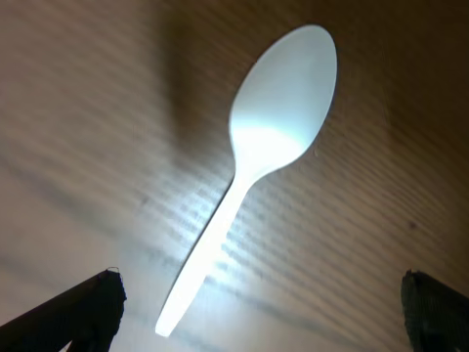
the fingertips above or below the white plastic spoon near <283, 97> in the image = below
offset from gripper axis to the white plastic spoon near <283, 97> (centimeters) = 1.1 to the right, 4.4 up
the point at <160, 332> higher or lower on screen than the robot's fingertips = lower
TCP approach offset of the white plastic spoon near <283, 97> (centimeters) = 6.2
